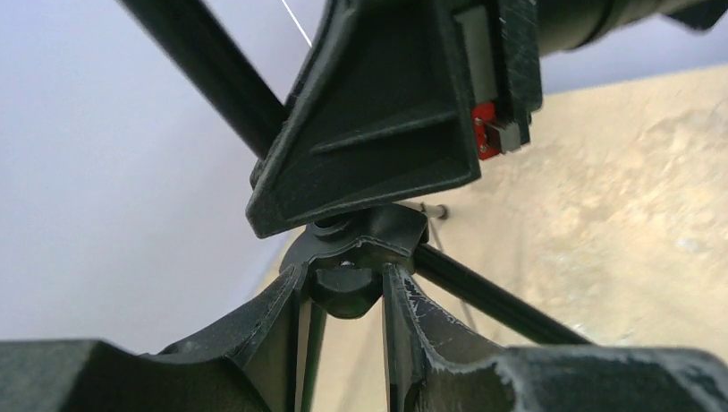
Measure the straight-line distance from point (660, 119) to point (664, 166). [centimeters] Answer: 7.3 cm.
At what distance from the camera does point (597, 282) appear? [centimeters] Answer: 33.4 cm.
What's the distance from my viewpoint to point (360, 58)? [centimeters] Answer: 11.3 cm.
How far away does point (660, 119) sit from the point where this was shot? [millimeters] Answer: 414 mm.
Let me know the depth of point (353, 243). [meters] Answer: 0.144 m.
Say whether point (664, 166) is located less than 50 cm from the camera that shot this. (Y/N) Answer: Y.
